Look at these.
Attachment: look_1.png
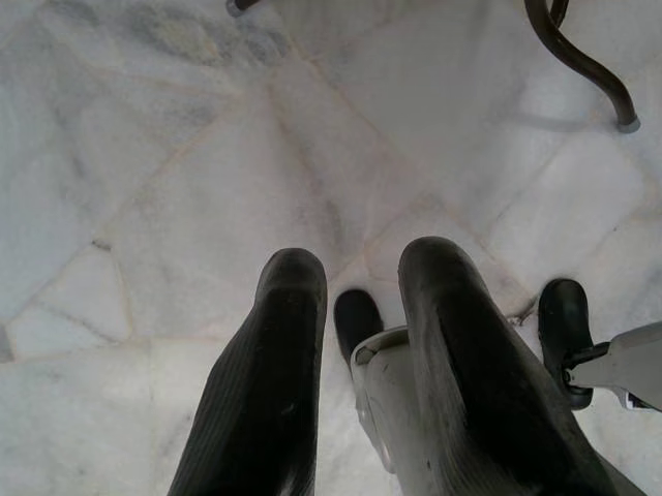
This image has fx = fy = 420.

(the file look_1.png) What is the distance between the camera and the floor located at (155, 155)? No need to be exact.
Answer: 66cm
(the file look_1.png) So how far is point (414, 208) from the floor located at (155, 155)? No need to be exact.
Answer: 42cm
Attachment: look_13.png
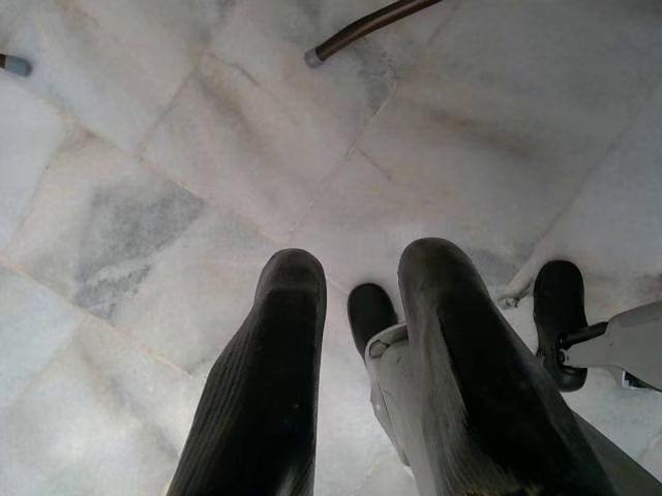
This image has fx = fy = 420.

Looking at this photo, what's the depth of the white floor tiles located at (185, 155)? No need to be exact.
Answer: 66cm
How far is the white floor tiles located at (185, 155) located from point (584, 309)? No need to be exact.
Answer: 67cm
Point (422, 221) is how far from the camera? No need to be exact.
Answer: 65cm
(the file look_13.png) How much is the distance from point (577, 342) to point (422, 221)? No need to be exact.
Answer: 27cm
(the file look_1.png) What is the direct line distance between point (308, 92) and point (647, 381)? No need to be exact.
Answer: 57cm
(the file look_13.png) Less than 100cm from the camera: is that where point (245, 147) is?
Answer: yep
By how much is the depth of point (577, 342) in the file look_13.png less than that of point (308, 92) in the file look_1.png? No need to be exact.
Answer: 12cm
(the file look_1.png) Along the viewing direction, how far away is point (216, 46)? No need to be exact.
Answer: 66cm
